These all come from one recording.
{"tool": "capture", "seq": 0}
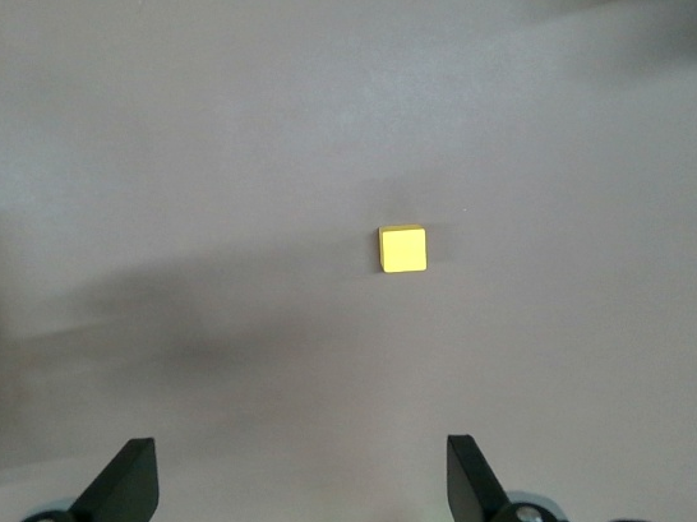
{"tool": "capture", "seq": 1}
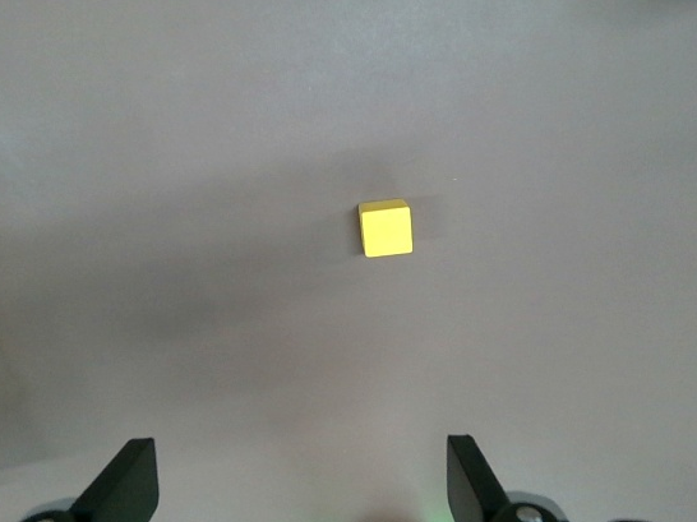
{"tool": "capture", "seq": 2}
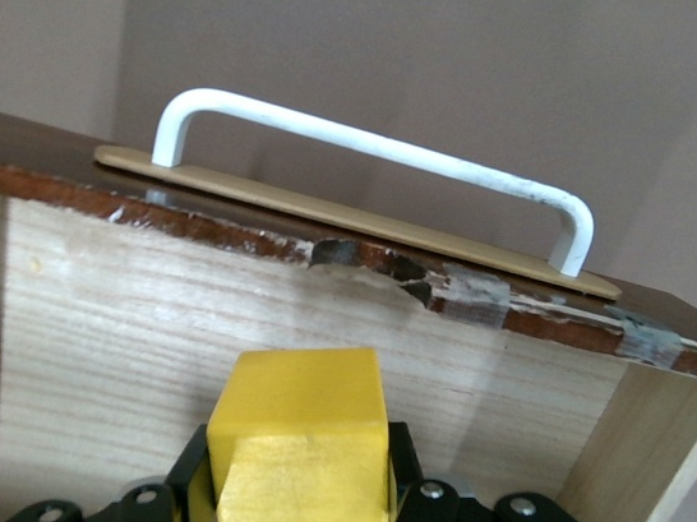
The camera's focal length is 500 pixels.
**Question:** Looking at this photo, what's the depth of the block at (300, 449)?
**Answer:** The camera is 131 millimeters from the block at (300, 449).

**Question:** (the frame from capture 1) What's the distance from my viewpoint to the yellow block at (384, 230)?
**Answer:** Roughly 511 millimeters.

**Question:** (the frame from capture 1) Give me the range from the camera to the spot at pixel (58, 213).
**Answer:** Maybe 539 millimeters.

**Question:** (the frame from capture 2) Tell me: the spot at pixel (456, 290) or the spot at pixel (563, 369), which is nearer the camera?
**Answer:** The spot at pixel (456, 290), I think.

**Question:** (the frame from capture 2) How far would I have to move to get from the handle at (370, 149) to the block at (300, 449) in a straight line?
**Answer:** Estimated: 101 millimeters.

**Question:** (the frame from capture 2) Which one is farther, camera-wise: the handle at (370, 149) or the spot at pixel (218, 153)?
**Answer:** I'd go with the spot at pixel (218, 153).

